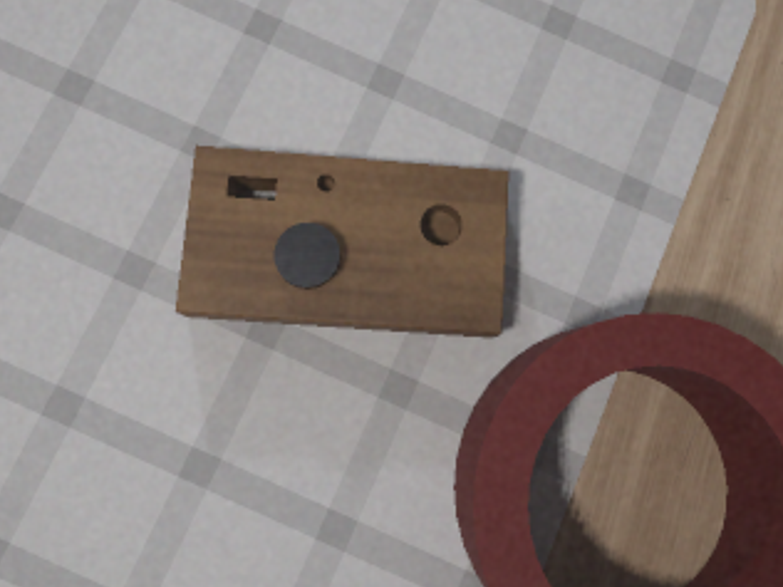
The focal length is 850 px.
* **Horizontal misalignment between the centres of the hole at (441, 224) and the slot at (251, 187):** 2.4 inches
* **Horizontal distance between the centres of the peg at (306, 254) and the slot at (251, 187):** 1.1 inches
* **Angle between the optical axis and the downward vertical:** 6 deg
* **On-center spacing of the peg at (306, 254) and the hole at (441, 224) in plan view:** 1.7 inches
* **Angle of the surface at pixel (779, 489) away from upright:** 0 deg
